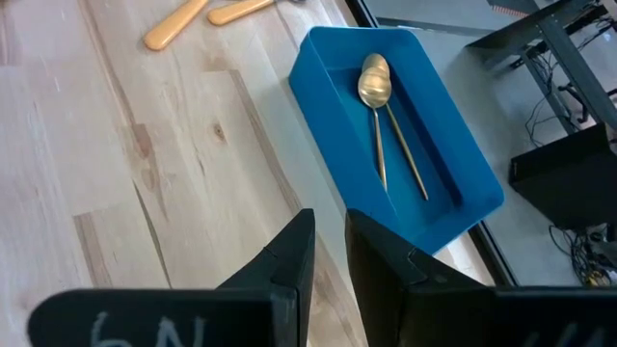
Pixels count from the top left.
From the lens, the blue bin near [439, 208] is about 41 centimeters away.
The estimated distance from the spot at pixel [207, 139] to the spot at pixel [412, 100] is 29 centimeters.
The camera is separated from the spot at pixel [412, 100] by 44 centimeters.
